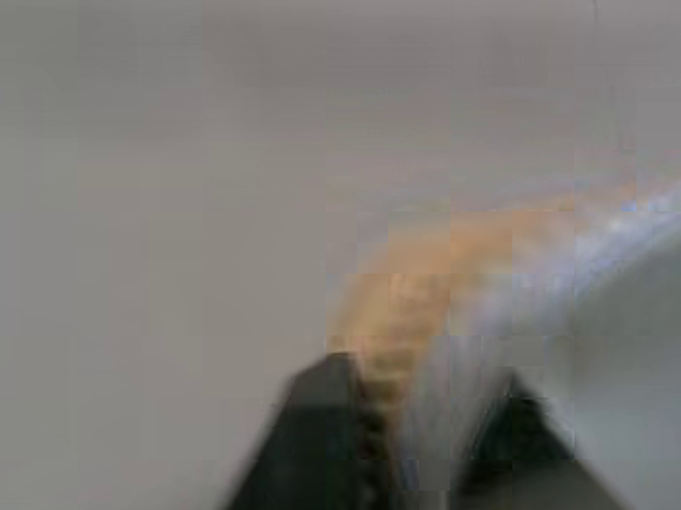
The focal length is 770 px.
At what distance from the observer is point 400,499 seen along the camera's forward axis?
72mm

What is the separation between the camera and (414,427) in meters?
0.073

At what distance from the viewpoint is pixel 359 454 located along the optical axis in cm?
6.7

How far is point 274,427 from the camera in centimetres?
6.8

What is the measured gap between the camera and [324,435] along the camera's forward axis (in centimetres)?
6.7
